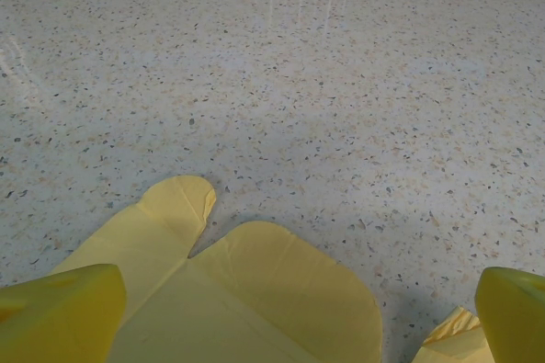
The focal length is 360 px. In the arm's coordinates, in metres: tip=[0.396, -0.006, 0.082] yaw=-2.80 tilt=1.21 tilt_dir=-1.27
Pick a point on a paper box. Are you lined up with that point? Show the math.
Paper box: pixel (231, 302)
Going straight down, the gripper lands at: (283, 352)
Gap right in the image ≈ -0.023 m
Gap up in the image ≈ 0.019 m
Image right, in the arm's axes = (cos(yaw), sin(yaw)) = (cos(-2.80), sin(-2.80)) = (-0.942, -0.335)
Image up, in the arm's axes = (-sin(yaw), cos(yaw)) = (0.335, -0.942)
Move = gap right · image right + gap up · image up = -0.023 · (-0.942, -0.335) + 0.019 · (0.335, -0.942) = (0.028, -0.010) m
Target = tip + move = (0.396, -0.006) + (0.028, -0.010) = (0.424, -0.016) m
Length of the move = √(0.028² + (-0.010)²) = 0.030 m
Lined up (within 0.02 m)? 0.030 ≥ 0.02, so no
